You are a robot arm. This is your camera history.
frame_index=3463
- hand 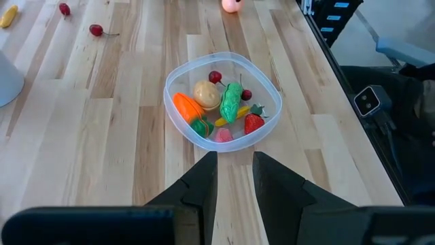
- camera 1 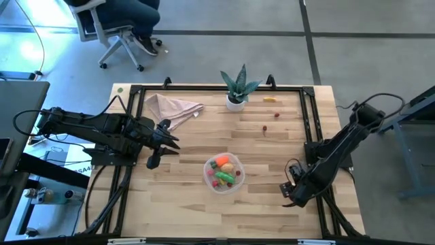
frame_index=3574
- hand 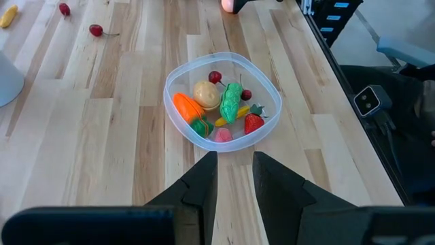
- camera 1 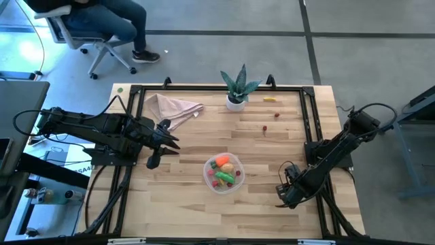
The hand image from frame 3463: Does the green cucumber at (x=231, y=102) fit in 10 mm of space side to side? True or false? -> False
